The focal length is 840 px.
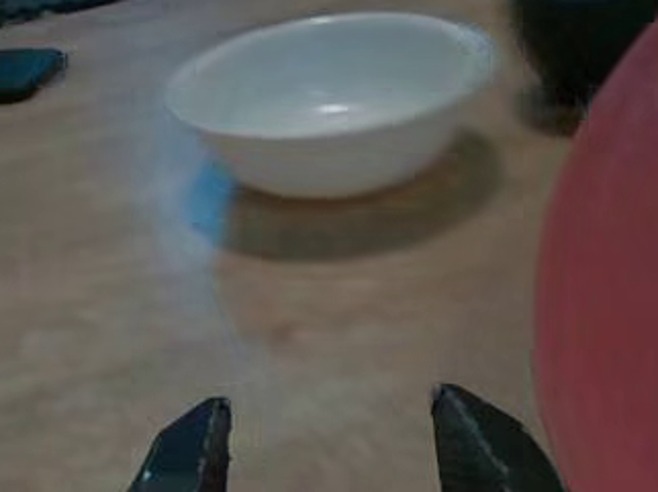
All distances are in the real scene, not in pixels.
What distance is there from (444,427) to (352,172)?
0.881ft

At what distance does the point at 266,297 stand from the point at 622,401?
188 millimetres

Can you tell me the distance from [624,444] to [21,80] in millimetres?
529

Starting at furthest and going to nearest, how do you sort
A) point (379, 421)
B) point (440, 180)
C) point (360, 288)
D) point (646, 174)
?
point (440, 180) > point (360, 288) > point (379, 421) > point (646, 174)

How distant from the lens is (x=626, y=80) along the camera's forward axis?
0.719ft

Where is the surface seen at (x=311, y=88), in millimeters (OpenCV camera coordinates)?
(-9, -84, 469)

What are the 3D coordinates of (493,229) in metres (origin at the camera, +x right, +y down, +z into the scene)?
(0.069, -0.006, 0.364)

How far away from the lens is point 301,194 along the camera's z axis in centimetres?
38.0

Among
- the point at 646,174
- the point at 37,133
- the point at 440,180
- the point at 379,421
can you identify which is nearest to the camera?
the point at 646,174

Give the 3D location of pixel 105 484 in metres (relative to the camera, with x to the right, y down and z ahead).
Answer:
(-0.070, 0.075, 0.259)

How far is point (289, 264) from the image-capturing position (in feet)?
1.177

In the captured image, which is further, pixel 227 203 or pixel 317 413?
pixel 227 203

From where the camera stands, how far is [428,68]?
0.451 metres

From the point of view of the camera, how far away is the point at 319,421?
0.895 feet

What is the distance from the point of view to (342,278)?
345 millimetres

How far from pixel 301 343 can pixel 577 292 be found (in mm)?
140

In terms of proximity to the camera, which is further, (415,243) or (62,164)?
(62,164)

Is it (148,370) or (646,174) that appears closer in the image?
(646,174)

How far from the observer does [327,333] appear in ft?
1.029

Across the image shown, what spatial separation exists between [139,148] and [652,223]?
0.338 m

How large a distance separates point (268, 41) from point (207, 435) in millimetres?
395

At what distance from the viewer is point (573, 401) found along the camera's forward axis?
16.6 cm

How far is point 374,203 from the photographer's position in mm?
394
